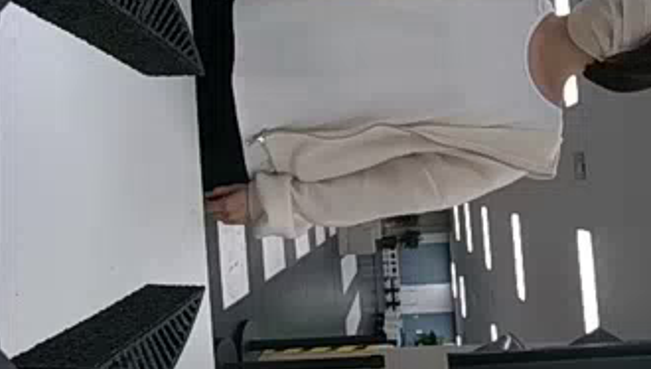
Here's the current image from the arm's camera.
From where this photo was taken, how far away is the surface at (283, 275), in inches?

143.4 inches

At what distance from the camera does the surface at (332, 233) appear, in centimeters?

609.3 centimeters

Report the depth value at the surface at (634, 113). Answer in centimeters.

278.8 centimeters

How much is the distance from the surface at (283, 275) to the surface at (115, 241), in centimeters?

324.9 centimeters

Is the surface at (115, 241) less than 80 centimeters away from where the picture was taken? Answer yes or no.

yes

